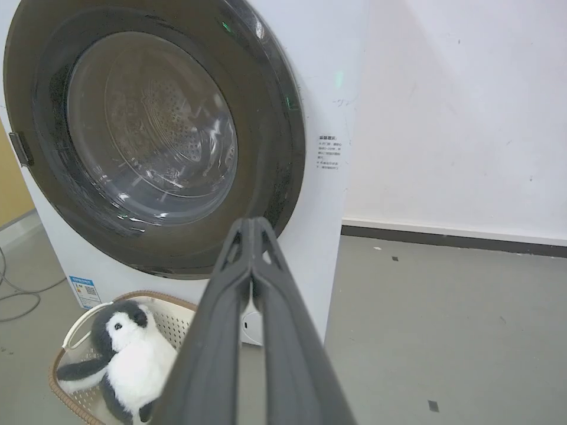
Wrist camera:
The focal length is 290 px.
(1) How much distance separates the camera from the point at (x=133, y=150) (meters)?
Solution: Around 0.491 m
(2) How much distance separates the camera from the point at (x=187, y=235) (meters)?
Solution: Around 0.479 m
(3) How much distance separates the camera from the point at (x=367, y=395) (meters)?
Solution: Around 0.590 m
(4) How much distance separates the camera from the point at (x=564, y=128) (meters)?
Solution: Around 0.809 m
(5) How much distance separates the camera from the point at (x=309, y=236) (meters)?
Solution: Around 0.469 m
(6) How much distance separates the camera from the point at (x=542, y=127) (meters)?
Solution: Around 0.812 m
